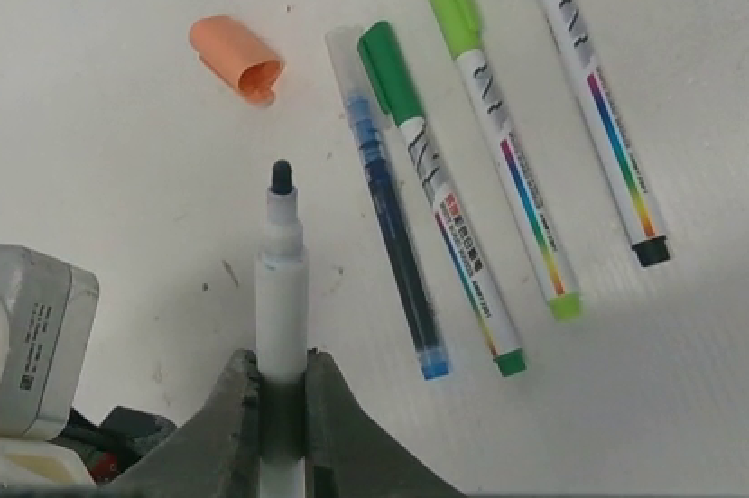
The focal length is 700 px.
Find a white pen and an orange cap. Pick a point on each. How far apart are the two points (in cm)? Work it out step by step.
White pen: at (280, 266), depth ≈ 11.6 cm
Orange cap: at (228, 47), depth ≈ 29.4 cm
Difference in the image plane ≈ 10.0 cm
Depth difference = 29.4 − 11.6 = 17.8 cm
Straight-line distance = √(difference in the image plane² + depth difference²) = √(10.0² + 17.8²) = 20.4 cm
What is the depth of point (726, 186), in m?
0.21
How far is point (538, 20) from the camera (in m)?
0.24
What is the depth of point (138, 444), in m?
0.21
